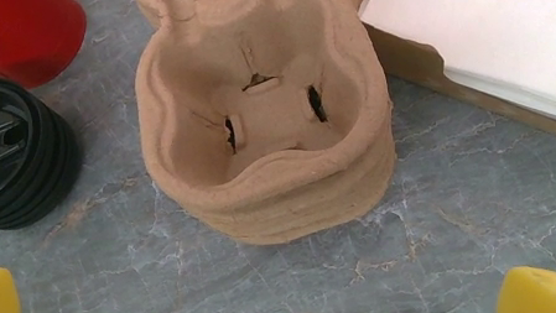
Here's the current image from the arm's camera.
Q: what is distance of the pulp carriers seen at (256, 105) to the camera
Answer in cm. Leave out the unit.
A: 24.7
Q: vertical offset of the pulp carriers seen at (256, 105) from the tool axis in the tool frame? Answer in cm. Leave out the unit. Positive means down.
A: 3.5
